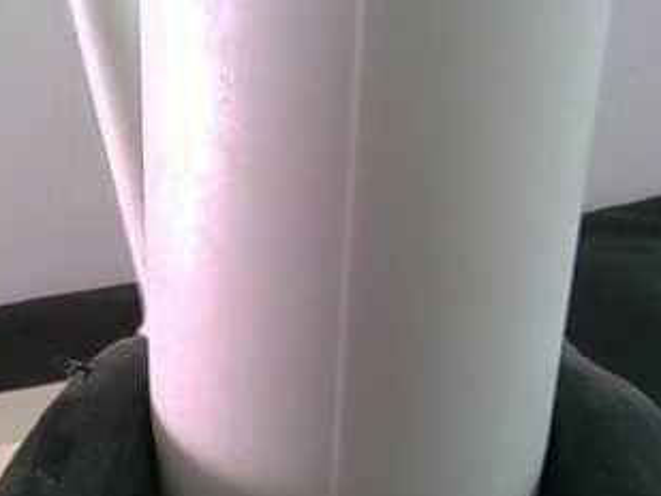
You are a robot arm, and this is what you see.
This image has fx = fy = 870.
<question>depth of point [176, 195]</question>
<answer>The depth of point [176, 195] is 6.6 cm.</answer>
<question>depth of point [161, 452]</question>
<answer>The depth of point [161, 452] is 7.0 cm.</answer>
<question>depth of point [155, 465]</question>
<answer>The depth of point [155, 465] is 7.1 cm.</answer>
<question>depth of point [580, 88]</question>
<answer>The depth of point [580, 88] is 6.4 cm.</answer>
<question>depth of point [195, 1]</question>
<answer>The depth of point [195, 1] is 6.2 cm.</answer>
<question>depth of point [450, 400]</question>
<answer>The depth of point [450, 400] is 6.2 cm.</answer>
